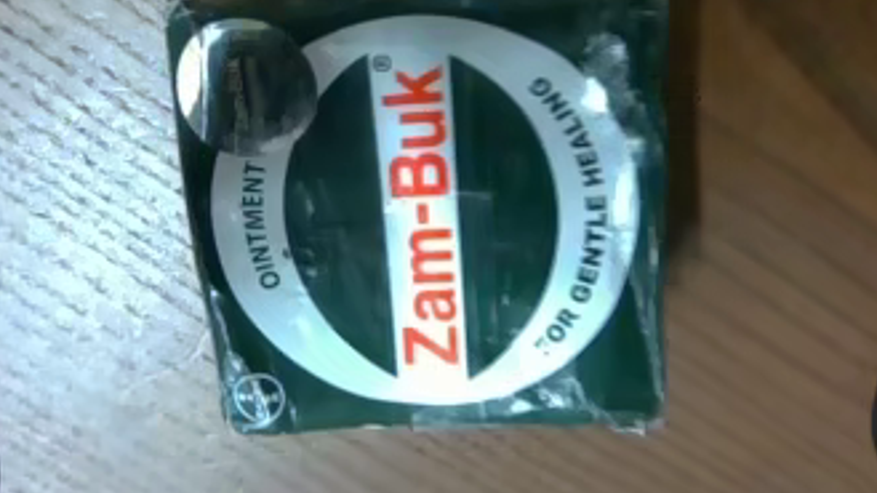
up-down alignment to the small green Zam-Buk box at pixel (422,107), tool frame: up: 28 millimeters
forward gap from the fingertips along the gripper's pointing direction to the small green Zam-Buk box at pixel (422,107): 27 millimeters
